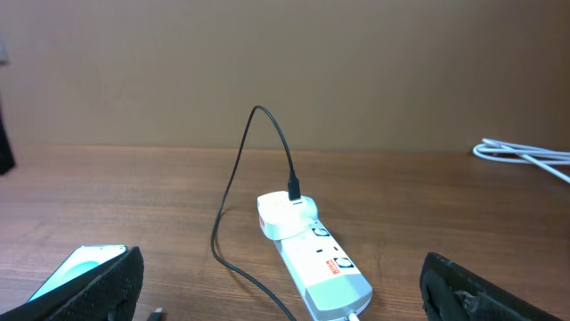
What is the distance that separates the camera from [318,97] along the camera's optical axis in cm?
59.3

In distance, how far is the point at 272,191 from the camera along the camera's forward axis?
49.1cm

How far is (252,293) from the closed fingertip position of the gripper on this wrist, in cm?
23.7

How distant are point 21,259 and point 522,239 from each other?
635 millimetres

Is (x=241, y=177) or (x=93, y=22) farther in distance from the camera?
(x=93, y=22)

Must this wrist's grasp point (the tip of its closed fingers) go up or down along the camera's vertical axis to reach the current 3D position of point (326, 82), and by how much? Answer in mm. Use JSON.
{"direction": "up", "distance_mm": 188}

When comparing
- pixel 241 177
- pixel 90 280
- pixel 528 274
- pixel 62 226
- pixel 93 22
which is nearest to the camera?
pixel 90 280

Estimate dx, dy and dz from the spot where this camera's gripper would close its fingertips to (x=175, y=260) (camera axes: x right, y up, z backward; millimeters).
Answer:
(-129, -88, -255)

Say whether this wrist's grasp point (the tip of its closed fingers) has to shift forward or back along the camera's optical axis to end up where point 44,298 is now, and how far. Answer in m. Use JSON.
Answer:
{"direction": "back", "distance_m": 0.033}

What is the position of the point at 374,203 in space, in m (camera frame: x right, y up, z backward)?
(0.144, -0.069, -0.450)

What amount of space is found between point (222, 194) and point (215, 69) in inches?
10.53

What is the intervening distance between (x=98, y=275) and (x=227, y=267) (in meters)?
0.283

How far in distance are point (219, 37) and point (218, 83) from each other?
91 mm

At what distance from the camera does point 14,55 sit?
625 mm

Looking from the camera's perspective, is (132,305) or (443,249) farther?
(443,249)

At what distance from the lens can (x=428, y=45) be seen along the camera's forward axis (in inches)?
20.72

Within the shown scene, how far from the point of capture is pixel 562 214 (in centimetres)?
41.3

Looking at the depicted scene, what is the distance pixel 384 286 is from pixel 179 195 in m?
0.340

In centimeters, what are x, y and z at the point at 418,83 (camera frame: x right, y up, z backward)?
(26.4, 14.8, -55.8)

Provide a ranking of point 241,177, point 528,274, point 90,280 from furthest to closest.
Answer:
point 241,177 → point 528,274 → point 90,280

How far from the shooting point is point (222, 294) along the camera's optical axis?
304 millimetres

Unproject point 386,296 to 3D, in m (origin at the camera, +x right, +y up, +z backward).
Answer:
(0.107, -0.141, -0.297)

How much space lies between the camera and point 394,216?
0.420 m

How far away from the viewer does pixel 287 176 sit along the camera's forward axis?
21.20 inches

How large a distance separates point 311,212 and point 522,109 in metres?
0.505

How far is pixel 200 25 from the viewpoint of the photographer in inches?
21.83

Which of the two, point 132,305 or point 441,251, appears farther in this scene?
point 441,251
